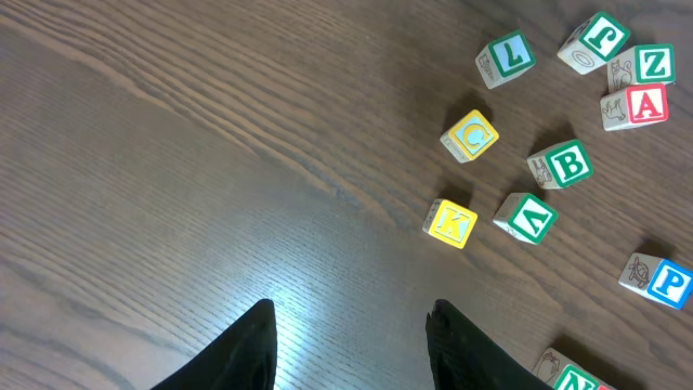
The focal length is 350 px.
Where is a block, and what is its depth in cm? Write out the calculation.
Position in the image: (470, 137)
Endpoints: (452, 153), (488, 121)
Span in pixels = √((488 - 452)² + (153 - 121)²) = 48 px
True span ≈ 3.6 cm
Depth = focal length × true span / span in pixels = 350 × 3.6 / 48 = 26.2 cm
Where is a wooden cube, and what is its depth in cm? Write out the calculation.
Position in the image: (450, 220)
Endpoints: (441, 240), (458, 205)
Span in pixels = √((458 - 441)² + (240 - 205)²) = 39 px
True span ≈ 3.0 cm
Depth = focal length × true span / span in pixels = 350 × 3.0 / 39 = 26.9 cm
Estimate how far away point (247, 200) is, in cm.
30.9
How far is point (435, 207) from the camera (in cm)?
28.4
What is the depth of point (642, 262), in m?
0.284
